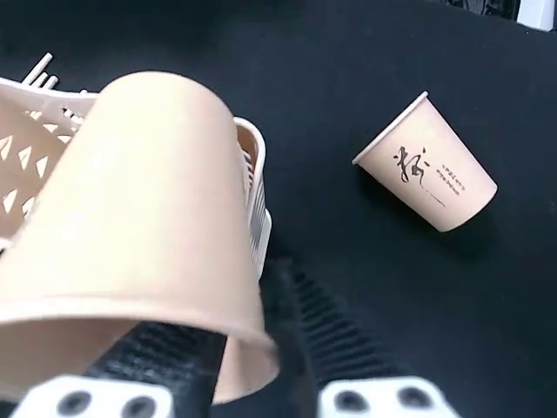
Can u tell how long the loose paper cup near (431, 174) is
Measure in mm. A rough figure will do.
83
